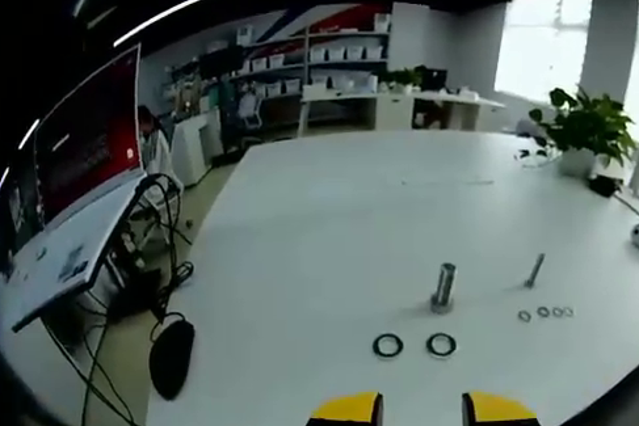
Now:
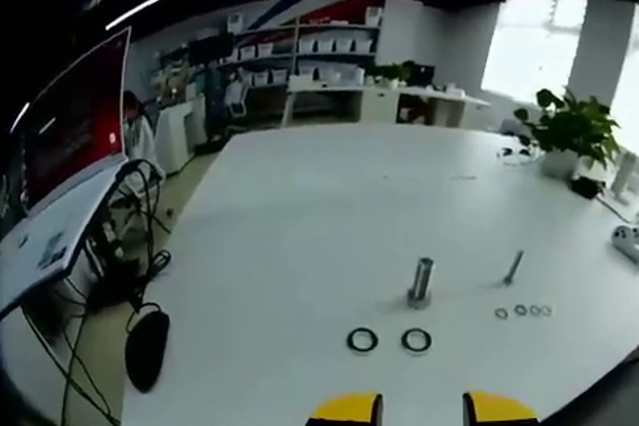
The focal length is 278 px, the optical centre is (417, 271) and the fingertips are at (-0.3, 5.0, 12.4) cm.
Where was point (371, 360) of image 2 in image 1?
[396, 365]
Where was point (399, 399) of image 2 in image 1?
[422, 403]
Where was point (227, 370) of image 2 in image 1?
[252, 377]
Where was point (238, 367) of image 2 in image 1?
[263, 374]
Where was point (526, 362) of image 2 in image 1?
[549, 364]
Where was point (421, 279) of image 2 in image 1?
[444, 285]
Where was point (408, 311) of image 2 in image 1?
[432, 316]
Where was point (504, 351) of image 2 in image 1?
[527, 354]
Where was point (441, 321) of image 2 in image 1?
[465, 326]
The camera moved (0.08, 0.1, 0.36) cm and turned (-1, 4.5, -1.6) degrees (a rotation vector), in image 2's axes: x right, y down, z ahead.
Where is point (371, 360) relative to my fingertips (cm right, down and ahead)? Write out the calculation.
Match in image 1: (396, 365)
Lens distortion: small
Without the rotation = (396, 365) rotated by (1, -4.5, 1.6) degrees = (371, 360)
Disparity in x = 371 - 371 = 0 px, too small to triangulate
Estimated depth ~ 28.8 cm
Right of the camera ~ -5.0 cm
Down from the camera ~ 9.7 cm
Offset = (right, down, depth) - fingertips = (-5.0, 9.7, 28.8) - (-0.3, 5.0, 12.4) = (-4.7, 4.7, 16.4) cm
Would closing now pinch that exact spot? no
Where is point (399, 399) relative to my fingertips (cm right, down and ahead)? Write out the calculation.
Match in image 1: (422, 403)
Lens distortion: small
Without the rotation = (422, 403) rotated by (1, -4.5, 1.6) degrees = (397, 397)
Disparity in x = 397 - 399 = -2 px, too small to triangulate
Estimated depth ~ 26.1 cm
Right of the camera ~ -1.8 cm
Down from the camera ~ 13.0 cm
Offset = (right, down, depth) - fingertips = (-1.8, 13.0, 26.1) - (-0.3, 5.0, 12.4) = (-1.5, 8.0, 13.7) cm
Would closing now pinch that exact spot? no
